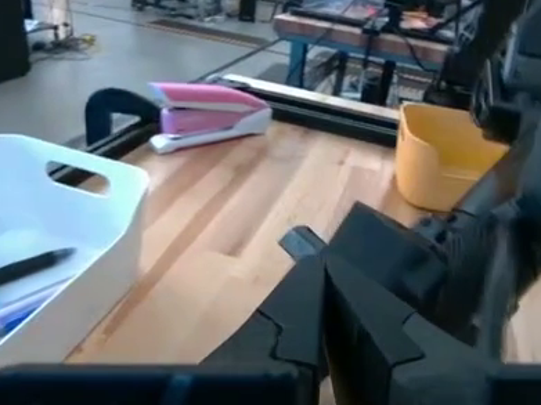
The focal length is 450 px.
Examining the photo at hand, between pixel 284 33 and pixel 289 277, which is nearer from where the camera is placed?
pixel 289 277

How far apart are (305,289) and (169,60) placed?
4055 mm

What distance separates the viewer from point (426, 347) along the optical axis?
0.061 metres

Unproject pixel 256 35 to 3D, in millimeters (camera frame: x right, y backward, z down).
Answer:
(-151, -4966, -1858)

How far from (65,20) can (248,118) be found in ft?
13.549

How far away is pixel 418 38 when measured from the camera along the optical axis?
1593mm

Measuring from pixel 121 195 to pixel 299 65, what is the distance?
149.0cm

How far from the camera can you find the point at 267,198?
46.8 cm

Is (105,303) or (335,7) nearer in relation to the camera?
(105,303)

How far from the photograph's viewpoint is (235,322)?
312 mm

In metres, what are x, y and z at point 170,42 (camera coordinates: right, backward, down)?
(-0.958, -4.343, -1.548)

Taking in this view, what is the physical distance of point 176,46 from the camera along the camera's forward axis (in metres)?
4.222

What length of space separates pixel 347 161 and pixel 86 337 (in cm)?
38.8

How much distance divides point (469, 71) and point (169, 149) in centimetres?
39.8

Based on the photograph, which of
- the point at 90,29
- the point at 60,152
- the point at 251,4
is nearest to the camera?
the point at 60,152

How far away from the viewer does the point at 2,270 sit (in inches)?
12.36

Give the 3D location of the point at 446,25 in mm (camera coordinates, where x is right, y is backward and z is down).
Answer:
(673, -1680, -679)

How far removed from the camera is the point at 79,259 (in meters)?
0.343

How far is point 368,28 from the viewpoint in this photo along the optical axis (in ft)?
5.193

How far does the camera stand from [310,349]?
62 millimetres

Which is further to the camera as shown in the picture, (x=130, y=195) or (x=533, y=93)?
(x=130, y=195)

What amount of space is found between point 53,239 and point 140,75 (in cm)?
334.0

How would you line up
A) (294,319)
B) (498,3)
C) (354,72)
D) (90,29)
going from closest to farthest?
1. (294,319)
2. (498,3)
3. (354,72)
4. (90,29)
